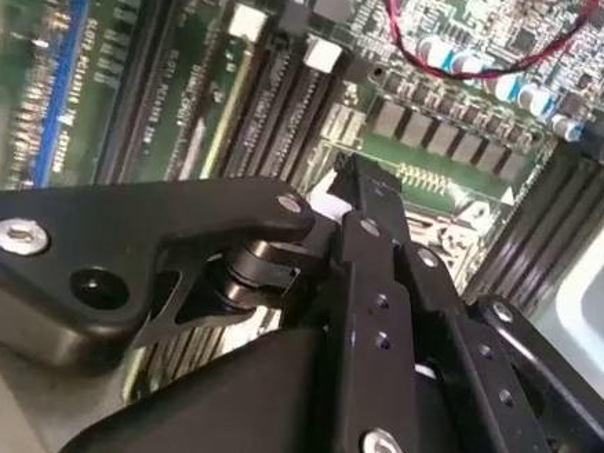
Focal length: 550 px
Prompt: the surface at [44, 196] further from lens than the green motherboard located at [455, 10]
True or false?
Response: false

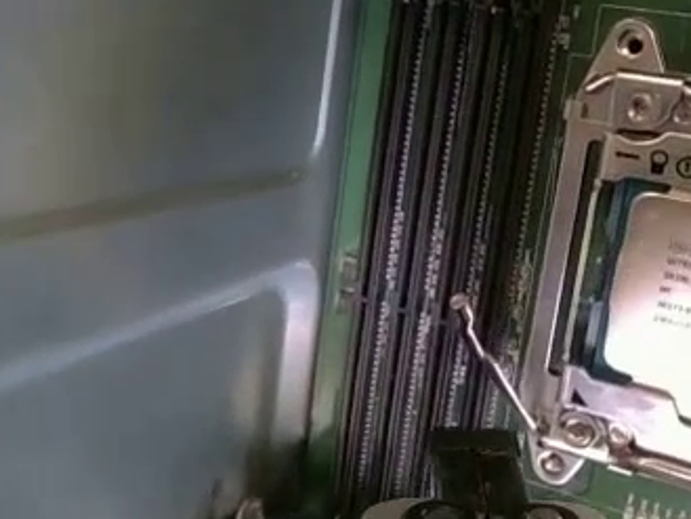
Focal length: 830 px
Prompt: the surface at [101, 22] further from lens than the surface at [458, 82]
True or false?
Response: false

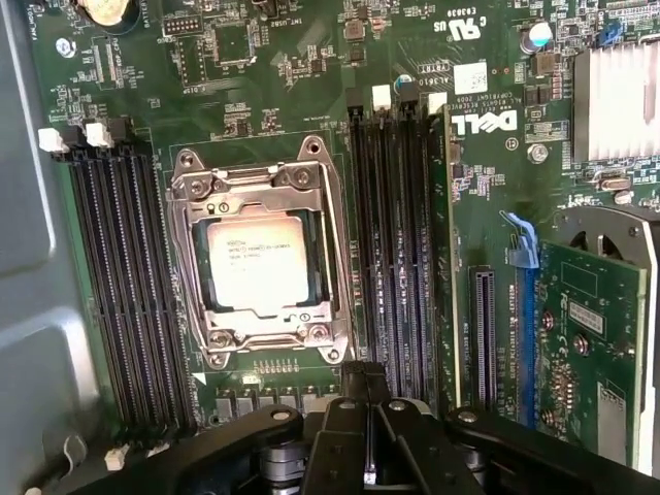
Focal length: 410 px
Prompt: the expansion card located at [584, 341] further from lens than the surface at [40, 143]
True or false?
Response: false

